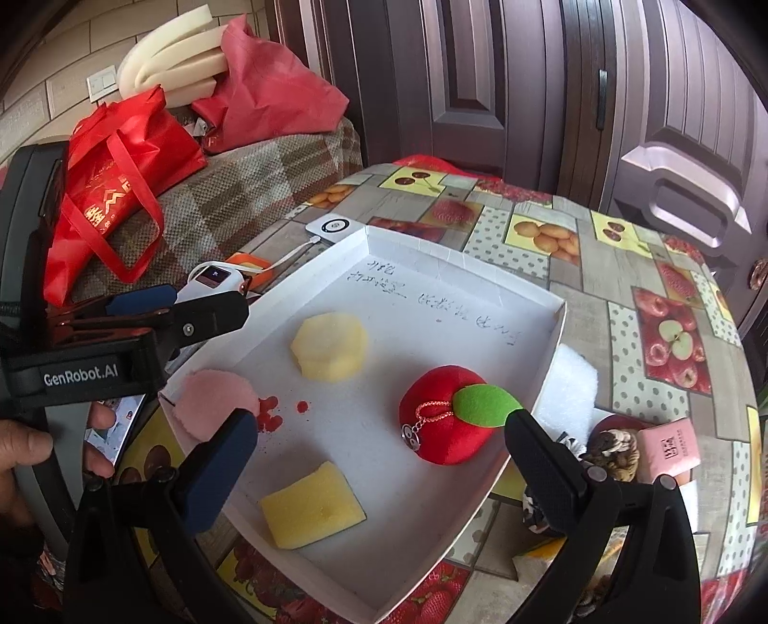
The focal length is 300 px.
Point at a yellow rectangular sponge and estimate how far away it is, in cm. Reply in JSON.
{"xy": [312, 505], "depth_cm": 15.6}
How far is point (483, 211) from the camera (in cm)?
44.3
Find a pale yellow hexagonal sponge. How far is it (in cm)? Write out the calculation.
Pixel: (330, 346)
Edges: (292, 342), (365, 351)
Size in pixels = sqrt((365 - 292)**2 + (351 - 342)**2) = 74 px
True size ~ 6.6 cm
Distance from the camera = focal length * true size / size in pixels = 300 * 6.6 / 74 = 26.8 cm
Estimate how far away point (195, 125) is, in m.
0.47
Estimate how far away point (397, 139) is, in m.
0.80
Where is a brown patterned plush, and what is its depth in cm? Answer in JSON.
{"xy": [614, 451], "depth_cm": 16.2}
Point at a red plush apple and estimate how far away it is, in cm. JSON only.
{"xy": [443, 415], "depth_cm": 17.3}
